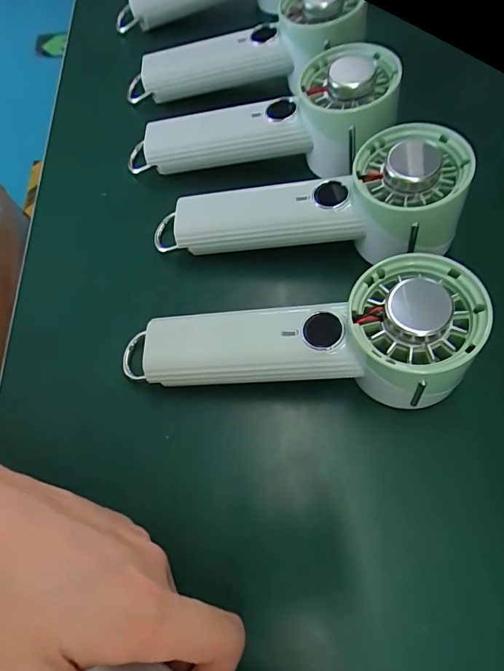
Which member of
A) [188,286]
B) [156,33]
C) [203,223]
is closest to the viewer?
[203,223]

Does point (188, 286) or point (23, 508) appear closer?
point (23, 508)

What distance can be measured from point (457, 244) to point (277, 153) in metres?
0.135

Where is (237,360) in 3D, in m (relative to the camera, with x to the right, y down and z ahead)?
(-0.008, 0.013, 0.233)

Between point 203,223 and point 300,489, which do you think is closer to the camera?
point 203,223

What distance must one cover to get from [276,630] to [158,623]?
24.9 cm

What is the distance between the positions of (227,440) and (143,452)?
0.057 m

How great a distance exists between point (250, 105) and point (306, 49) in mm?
57

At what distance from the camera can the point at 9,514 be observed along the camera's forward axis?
0.530 ft

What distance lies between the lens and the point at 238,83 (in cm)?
33.9

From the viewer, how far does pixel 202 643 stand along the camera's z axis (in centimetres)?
16.8

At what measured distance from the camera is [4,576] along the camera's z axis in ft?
0.491

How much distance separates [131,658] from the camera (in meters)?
0.154

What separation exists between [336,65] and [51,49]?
2077mm

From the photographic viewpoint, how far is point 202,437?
29.3 centimetres

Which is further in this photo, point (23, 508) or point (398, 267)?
point (398, 267)

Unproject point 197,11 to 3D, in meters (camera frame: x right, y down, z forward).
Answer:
(-0.049, -0.290, 0.388)

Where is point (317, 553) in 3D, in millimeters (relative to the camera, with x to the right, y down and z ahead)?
(54, 178, 355)

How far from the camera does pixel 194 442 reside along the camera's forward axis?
0.293 meters

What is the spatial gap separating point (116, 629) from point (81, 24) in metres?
0.576

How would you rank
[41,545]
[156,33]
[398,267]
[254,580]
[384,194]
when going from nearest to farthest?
[41,545], [398,267], [384,194], [254,580], [156,33]

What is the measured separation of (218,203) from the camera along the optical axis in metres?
0.290

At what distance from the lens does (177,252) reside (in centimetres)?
30.1
